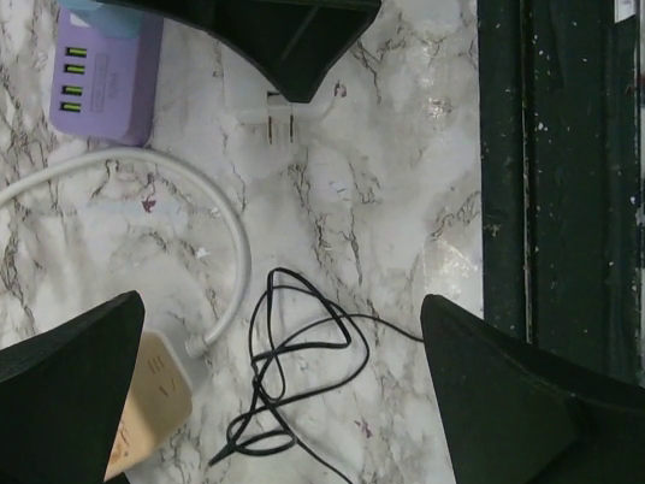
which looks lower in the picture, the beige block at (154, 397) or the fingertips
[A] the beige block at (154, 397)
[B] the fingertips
A

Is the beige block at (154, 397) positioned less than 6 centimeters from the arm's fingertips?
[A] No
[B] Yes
A

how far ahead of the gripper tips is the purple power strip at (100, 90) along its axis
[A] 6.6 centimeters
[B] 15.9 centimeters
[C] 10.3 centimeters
B

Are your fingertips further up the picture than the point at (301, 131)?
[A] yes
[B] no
B

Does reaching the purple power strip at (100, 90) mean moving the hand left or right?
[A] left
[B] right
A

